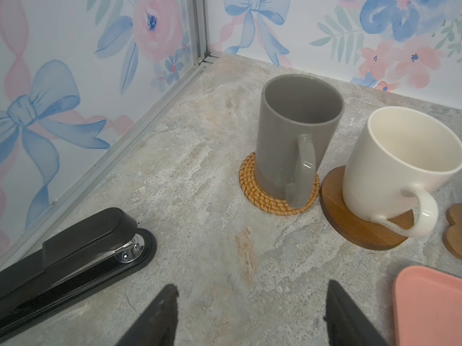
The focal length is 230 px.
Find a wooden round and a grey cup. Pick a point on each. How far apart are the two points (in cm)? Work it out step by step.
Wooden round: pixel (368, 234), depth ≈ 25.1 cm
Grey cup: pixel (302, 105), depth ≈ 25.5 cm
Gap across the image ≈ 15.1 cm
Depth gap = 25.5 - 25.1 = 0.4 cm
Total distance = sqrt(gap across the image^2 + depth gap^2) = sqrt(15.1^2 + 0.4^2) = 15.1 cm
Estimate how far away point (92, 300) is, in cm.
20.6
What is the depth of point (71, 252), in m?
0.178
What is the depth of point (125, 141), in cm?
39.4
